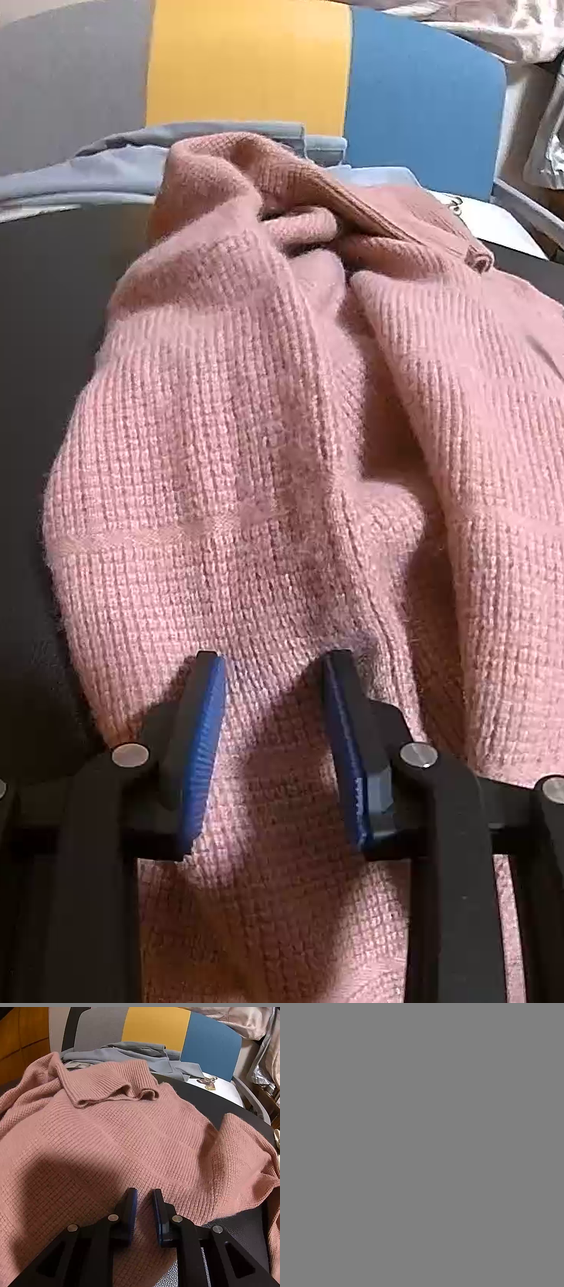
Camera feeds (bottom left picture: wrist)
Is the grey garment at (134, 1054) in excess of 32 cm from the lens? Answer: yep
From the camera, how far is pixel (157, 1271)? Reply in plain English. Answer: The depth of pixel (157, 1271) is 6.2 cm.
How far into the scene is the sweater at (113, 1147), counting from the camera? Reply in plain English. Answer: The scene depth at the sweater at (113, 1147) is 12.2 cm.
